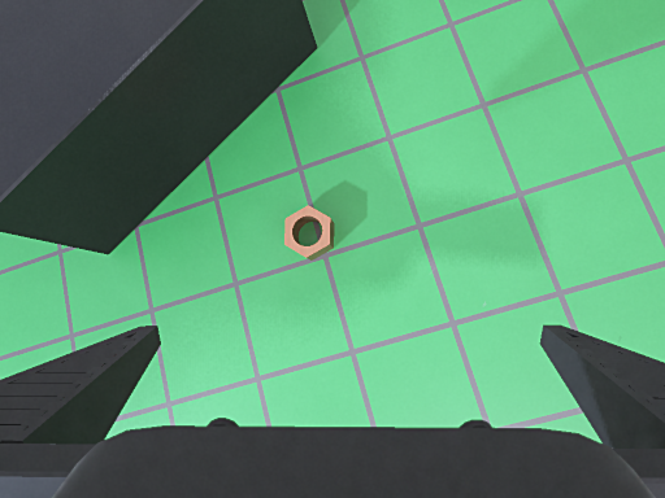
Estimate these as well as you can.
Query: Give the horizontal offset in the image from the fingertips to the box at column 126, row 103. Reply in plain English.
Result: From here, 7.7 cm left.
Query: Specify the displacement of the fingertips to the nut, resolved along the gripper's left-right, up-down and forward-back axes. Reply in plain English.
Result: The fingertips need to go 2.0 cm left, 1.0 cm up and 7.3 cm forward.
Query: Is the target, the spot at column 648, row 48, left or right of where the fingers are? Reply in plain English.
Result: Right for the spot at column 648, row 48.
Query: The spot at column 429, row 177 on the left side of the tool? (Y/N)
Result: N
